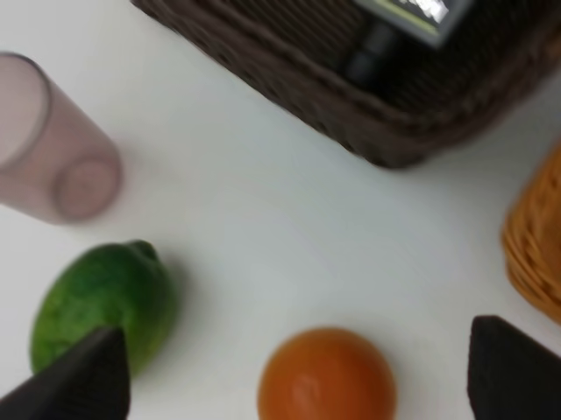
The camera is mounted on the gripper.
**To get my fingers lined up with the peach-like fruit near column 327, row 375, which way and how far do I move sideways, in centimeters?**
Right by 1.7 cm

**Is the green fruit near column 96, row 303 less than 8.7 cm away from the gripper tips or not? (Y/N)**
N

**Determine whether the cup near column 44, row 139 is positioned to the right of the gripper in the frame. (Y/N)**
N

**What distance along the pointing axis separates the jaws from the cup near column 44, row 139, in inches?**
6.4 in

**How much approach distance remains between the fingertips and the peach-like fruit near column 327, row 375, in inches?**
3.9 in

